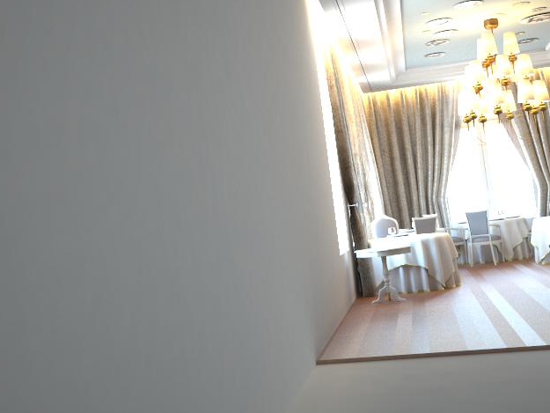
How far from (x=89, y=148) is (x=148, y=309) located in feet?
2.49

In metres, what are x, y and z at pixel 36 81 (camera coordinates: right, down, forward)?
(-0.74, -0.39, 2.36)

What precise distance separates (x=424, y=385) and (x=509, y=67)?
7.90m

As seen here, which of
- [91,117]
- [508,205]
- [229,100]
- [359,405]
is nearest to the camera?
[91,117]

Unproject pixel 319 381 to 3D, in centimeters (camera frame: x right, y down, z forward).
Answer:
(37, 146, 668)

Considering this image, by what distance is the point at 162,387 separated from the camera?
3199 millimetres

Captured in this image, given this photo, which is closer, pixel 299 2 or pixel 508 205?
pixel 299 2

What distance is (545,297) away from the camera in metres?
10.2

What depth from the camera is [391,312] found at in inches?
406

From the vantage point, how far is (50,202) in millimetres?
2374

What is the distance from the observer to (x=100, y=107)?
2855 millimetres

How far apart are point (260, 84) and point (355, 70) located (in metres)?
9.36

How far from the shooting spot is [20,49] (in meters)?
2.28

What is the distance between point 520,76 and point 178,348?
11.0 meters

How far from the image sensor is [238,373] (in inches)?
176

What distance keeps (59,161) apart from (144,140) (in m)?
0.87

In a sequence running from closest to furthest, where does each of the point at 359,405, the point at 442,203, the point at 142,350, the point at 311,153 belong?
the point at 142,350 → the point at 359,405 → the point at 311,153 → the point at 442,203

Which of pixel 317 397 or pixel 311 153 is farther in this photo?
pixel 311 153

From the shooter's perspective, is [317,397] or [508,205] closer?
[317,397]

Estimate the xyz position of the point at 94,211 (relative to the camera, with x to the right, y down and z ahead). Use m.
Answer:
(-0.63, 0.02, 2.70)

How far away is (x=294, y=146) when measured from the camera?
7.73 metres

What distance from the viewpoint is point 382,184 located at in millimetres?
18326

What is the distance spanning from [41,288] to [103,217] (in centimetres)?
55
